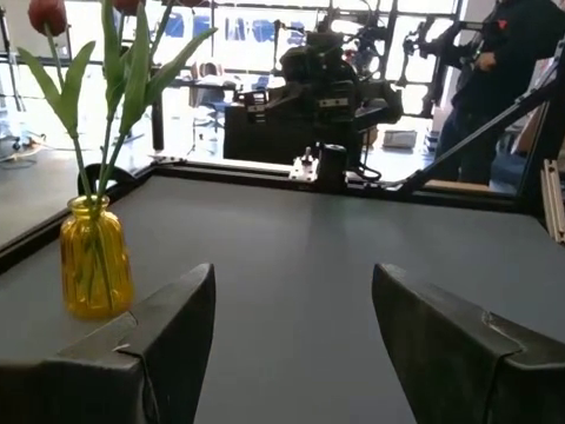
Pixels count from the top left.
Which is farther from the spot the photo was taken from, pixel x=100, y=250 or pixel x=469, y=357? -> pixel x=100, y=250
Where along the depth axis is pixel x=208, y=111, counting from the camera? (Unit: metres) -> 3.891
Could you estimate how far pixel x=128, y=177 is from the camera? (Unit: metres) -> 0.675
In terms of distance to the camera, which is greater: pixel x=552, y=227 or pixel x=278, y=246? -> pixel x=552, y=227
